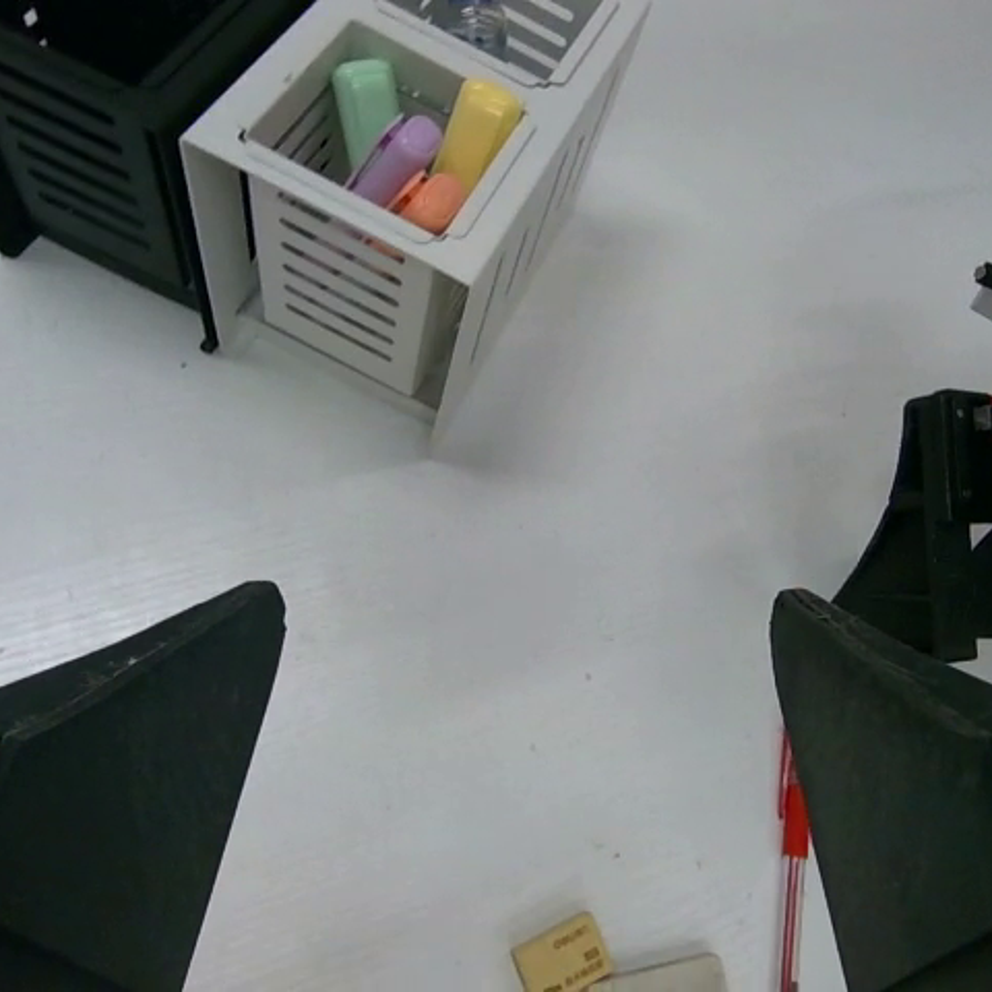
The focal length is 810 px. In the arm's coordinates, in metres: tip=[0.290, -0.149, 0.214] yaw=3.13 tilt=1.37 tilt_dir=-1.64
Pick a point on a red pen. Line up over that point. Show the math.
Red pen: pixel (792, 858)
Where the gripper would land: (414, 773)
Gap right in the image ≈ 0.161 m
Gap up in the image ≈ -0.028 m
Image right, in the arm's axes = (cos(yaw), sin(yaw)) = (cos(3.13), sin(3.13)) = (-1.000, 0.012)
Image up, in the arm's axes = (-sin(yaw), cos(yaw)) = (-0.012, -1.000)
Move = gap right * image right + gap up * image up = 0.161 * (-1.000, 0.012) + (-0.028) * (-0.012, -1.000) = (-0.161, 0.030) m
New position = tip + move = (0.290, -0.149) + (-0.161, 0.030) = (0.129, -0.119) m
Length of the move = sqrt((-0.161)^2 + 0.030^2) = 0.164 m
Lined up before the move (within 0.02 m)? 0.164 >= 0.02, so no
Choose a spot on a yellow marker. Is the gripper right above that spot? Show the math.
Yellow marker: pixel (488, 112)
Where the gripper would land: (414, 773)
Gap right in the image ≈ -0.004 m
Gap up in the image ≈ 0.207 m
Image right, in the arm's axes = (cos(yaw), sin(yaw)) = (cos(3.13), sin(3.13)) = (-1.000, 0.012)
Image up, in the arm's axes = (-sin(yaw), cos(yaw)) = (-0.012, -1.000)
Move = gap right * image right + gap up * image up = -0.004 * (-1.000, 0.012) + 0.207 * (-0.012, -1.000) = (0.002, -0.207) m
New position = tip + move = (0.290, -0.149) + (0.002, -0.207) = (0.292, -0.356) m
Length of the move = sqrt(0.002^2 + (-0.207)^2) = 0.207 m
Lined up (within 0.02 m)? 0.207 >= 0.02, so no
